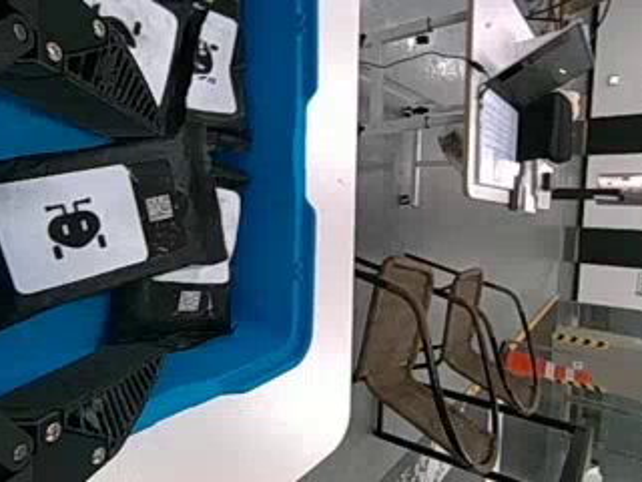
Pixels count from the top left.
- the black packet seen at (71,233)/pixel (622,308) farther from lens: pixel (622,308)
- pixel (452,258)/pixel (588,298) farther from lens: pixel (588,298)
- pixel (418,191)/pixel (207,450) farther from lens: pixel (418,191)
